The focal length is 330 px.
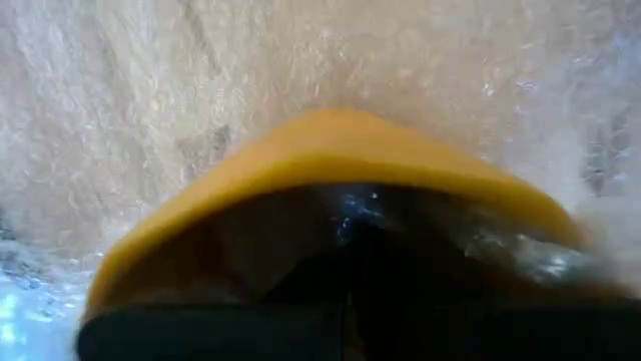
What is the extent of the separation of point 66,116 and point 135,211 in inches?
2.00

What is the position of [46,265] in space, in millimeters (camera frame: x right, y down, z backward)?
(-137, 42, -162)

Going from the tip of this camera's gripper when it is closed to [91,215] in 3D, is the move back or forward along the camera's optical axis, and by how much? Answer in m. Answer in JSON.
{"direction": "forward", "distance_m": 0.043}

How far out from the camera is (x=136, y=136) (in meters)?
0.141

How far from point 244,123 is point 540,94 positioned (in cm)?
11.2

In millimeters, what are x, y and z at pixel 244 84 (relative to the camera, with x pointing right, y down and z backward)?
(-30, -39, -130)

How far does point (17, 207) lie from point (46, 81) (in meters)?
0.064

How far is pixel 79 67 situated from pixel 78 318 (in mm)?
125

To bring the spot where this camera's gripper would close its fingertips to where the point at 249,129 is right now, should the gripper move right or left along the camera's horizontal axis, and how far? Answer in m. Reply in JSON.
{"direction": "left", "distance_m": 0.039}

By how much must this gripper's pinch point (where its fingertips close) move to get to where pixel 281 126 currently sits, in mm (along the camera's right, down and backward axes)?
(-26, -40, -20)

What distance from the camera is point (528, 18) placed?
4.37 inches

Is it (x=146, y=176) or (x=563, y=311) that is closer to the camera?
(x=563, y=311)

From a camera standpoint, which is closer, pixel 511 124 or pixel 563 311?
pixel 563 311

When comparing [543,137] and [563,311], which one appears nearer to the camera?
[563,311]

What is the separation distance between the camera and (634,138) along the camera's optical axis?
0.376 feet

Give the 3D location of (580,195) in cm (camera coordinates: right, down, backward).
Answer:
(9.9, 0.5, -12.2)

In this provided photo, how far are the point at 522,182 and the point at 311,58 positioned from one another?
9.3 cm

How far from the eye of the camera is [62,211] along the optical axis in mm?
153

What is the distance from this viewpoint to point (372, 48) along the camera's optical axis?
0.120 m

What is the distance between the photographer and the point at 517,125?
119 millimetres

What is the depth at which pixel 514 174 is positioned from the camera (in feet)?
0.405

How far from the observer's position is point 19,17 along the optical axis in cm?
13.5

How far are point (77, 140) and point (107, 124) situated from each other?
0.017m

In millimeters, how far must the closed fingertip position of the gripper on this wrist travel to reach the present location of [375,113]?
49

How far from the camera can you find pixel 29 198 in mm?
154
